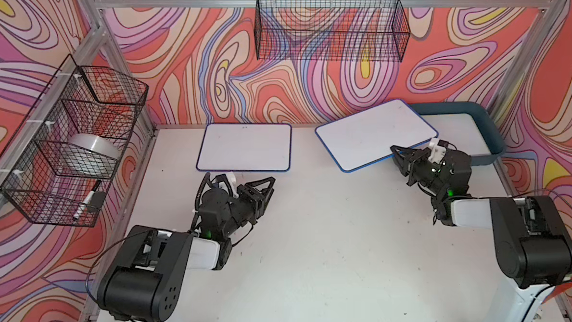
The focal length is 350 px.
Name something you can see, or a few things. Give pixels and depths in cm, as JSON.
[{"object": "silver tape roll", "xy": [96, 155], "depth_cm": 70.7}]
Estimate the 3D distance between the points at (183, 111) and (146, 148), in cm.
17.9
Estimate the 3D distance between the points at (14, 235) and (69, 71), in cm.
37.1
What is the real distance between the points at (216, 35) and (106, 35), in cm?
29.0
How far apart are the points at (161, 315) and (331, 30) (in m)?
0.833
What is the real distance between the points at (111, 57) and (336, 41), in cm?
65.4
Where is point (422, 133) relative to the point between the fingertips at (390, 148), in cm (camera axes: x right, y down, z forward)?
10.9, -4.6, 6.7
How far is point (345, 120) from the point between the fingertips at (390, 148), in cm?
17.9
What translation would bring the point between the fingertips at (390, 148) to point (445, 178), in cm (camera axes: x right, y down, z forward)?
8.6, 7.4, -15.6
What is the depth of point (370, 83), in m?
1.150
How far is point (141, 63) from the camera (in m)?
1.064
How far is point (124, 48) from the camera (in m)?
1.026
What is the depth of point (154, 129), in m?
1.247
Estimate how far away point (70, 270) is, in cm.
84.1
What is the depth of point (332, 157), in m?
0.969
